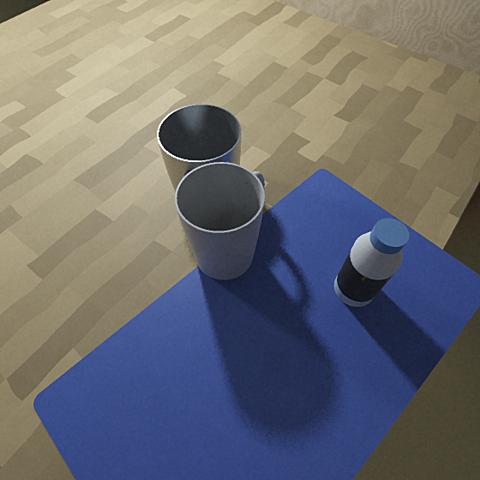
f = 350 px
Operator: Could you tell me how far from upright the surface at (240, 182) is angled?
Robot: 2°
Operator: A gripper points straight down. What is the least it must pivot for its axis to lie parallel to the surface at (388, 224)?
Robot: 90°
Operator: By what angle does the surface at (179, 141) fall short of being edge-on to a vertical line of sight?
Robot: 3°
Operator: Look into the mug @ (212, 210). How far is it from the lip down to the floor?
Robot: 0.11 m
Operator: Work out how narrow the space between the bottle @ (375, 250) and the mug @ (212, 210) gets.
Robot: 0.09 m
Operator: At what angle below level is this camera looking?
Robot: 58°
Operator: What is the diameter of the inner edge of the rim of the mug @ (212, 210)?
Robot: 0.08 m
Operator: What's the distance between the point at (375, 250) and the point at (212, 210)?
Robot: 0.19 m
